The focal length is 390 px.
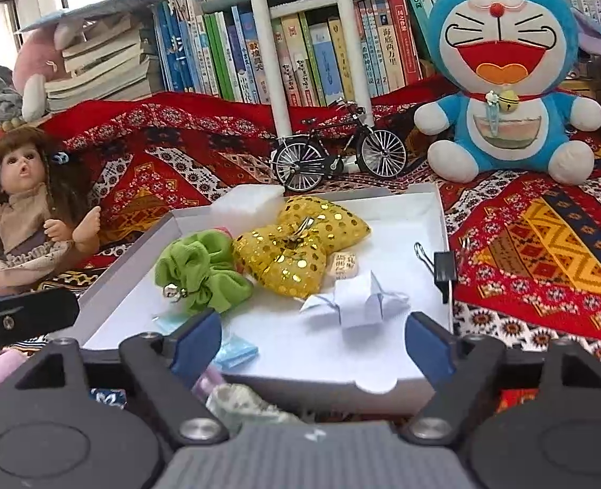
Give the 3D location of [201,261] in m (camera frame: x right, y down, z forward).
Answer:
(-0.073, 0.013, 0.285)

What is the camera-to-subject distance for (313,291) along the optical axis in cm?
28.9

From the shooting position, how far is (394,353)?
0.761 ft

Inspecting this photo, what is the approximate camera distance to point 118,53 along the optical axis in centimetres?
47.5

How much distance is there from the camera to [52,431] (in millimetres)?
51

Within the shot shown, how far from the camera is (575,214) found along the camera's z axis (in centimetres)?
30.7

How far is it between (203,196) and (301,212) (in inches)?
9.43

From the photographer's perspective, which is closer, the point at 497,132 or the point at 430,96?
the point at 497,132

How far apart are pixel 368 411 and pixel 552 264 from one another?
0.19 m

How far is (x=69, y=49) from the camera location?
0.50m

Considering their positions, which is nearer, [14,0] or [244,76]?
[244,76]

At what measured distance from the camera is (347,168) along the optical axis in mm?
498

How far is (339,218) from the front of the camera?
338 millimetres

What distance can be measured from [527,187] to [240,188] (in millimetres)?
306

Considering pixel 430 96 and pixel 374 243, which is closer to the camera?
pixel 374 243

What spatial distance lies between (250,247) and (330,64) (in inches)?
13.24

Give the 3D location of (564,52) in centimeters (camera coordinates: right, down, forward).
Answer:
(26.5, -19.0, 29.8)

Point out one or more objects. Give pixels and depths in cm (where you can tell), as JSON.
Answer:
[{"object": "white tray", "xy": [433, 211]}, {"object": "green scrunchie", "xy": [199, 269], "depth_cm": 28.4}, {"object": "binder clip", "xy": [443, 264], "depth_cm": 24.4}, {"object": "folded white paper", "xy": [356, 301], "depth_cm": 24.3}, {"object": "pale blue packet", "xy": [236, 352], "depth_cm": 25.0}, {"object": "gold sequin bow", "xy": [300, 243], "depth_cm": 31.8}]
